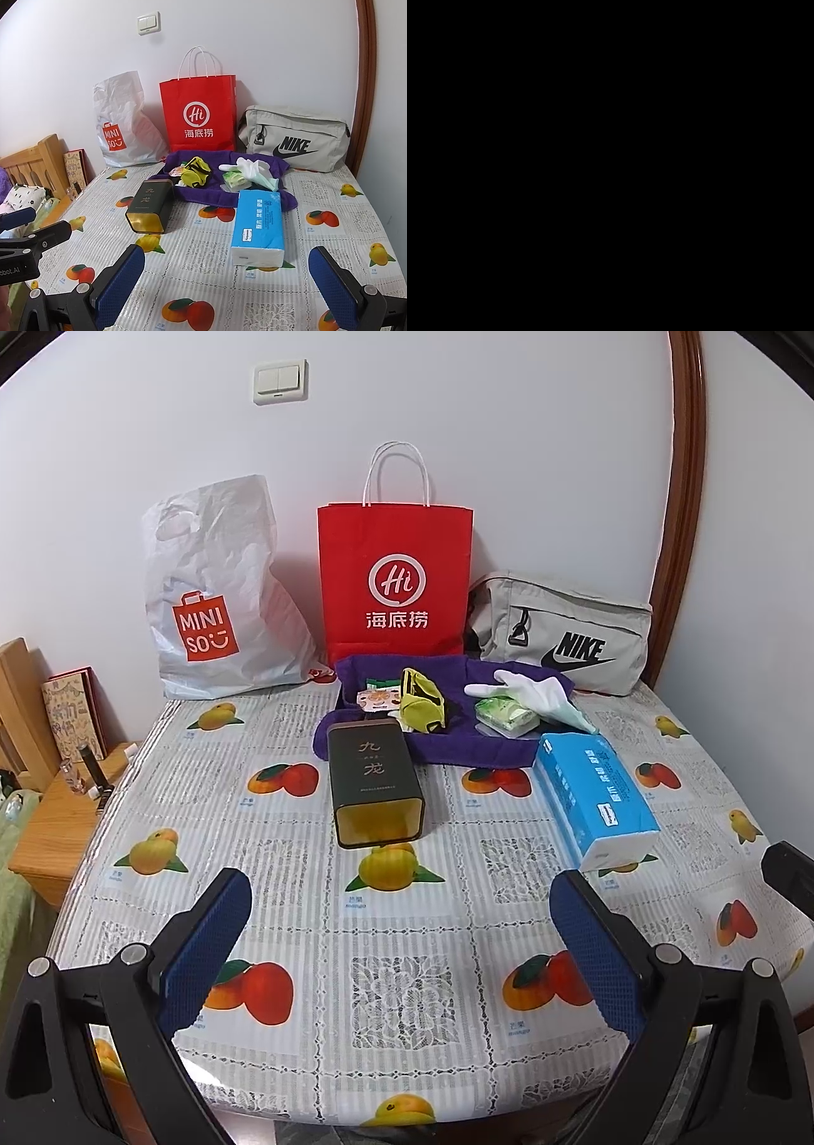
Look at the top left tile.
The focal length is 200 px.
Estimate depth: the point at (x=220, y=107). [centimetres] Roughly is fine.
60 centimetres.
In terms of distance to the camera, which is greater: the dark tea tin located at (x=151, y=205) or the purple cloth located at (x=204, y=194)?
The purple cloth.
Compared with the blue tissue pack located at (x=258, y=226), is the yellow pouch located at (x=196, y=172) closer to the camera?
No.
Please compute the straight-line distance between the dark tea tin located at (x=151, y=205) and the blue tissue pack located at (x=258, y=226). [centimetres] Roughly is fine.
22 centimetres.
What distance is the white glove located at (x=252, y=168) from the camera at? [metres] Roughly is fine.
0.46 metres.
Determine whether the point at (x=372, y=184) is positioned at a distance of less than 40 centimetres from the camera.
No.
